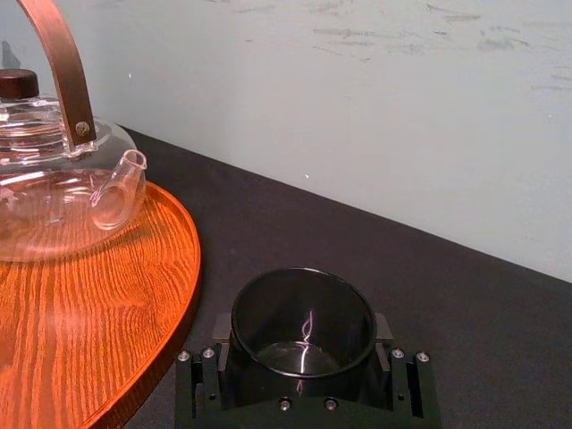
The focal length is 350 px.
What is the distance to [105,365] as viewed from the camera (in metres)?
0.194

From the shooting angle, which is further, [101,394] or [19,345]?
[19,345]

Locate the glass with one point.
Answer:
(303, 323)

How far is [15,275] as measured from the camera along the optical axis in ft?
0.811

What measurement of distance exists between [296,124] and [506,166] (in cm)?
20.2

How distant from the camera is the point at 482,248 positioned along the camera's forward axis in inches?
12.87

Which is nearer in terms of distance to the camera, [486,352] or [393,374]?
[393,374]

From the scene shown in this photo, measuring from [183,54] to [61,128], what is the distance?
228 mm

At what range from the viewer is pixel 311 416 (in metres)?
0.115

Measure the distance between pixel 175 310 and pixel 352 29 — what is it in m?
0.275

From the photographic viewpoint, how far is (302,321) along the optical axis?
19.5 centimetres

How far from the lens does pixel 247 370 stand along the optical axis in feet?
0.500

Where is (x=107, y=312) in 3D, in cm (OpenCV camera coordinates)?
(-11.7, 6.0, 22.6)

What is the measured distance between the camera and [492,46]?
26.4 cm

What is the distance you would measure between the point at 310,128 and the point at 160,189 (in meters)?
0.164

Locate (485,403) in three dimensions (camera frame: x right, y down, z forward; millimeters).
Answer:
(110, 102, 194)

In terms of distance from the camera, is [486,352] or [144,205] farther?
[144,205]

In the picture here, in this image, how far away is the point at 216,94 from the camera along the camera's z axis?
0.417 m
